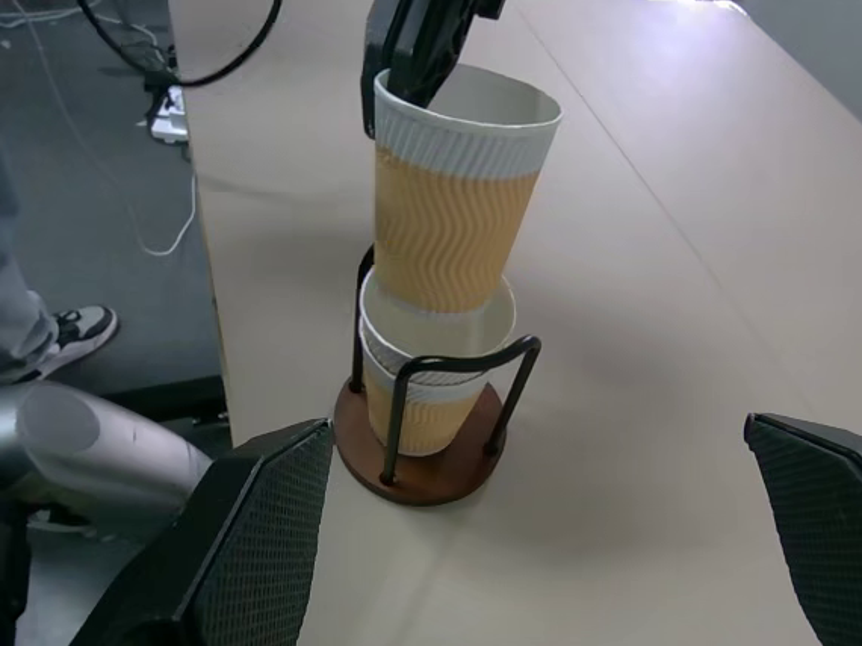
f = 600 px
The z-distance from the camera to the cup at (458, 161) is 19.0 centimeters.
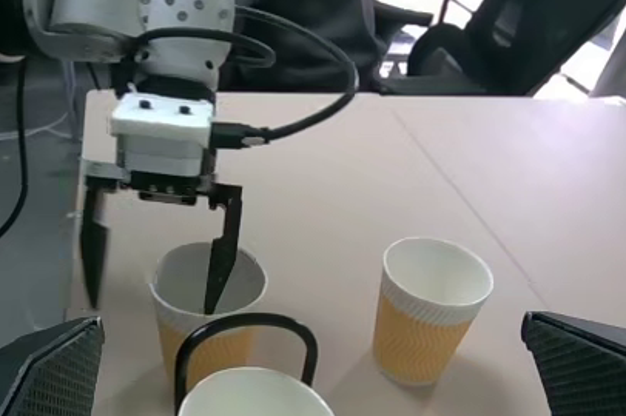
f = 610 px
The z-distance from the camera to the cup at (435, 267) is 42.9 centimeters.
